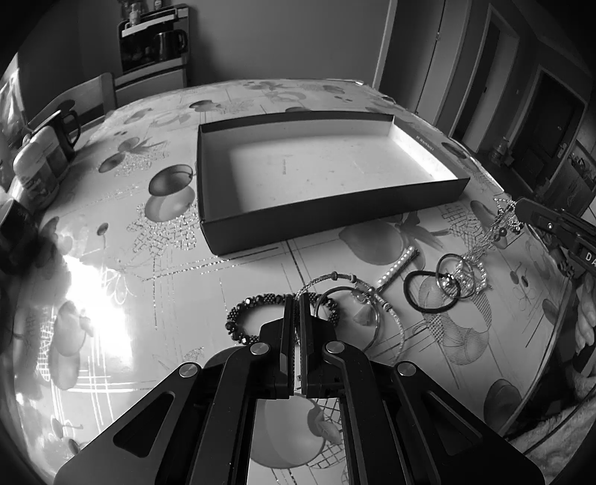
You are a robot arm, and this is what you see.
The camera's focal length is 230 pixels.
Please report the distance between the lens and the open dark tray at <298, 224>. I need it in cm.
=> The camera is 17.5 cm from the open dark tray at <298, 224>.
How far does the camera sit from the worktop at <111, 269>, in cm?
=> The depth is 15.4 cm.
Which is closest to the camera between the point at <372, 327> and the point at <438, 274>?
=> The point at <372, 327> is the nearer one.
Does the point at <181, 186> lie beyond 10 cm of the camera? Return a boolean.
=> True
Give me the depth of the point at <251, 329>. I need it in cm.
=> That's 14.2 cm.
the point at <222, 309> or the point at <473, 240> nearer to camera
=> The point at <222, 309> is closer to the camera.
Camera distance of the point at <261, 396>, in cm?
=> Estimated at 6.7 cm.
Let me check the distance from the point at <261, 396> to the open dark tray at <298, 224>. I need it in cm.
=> The distance is about 12.9 cm.
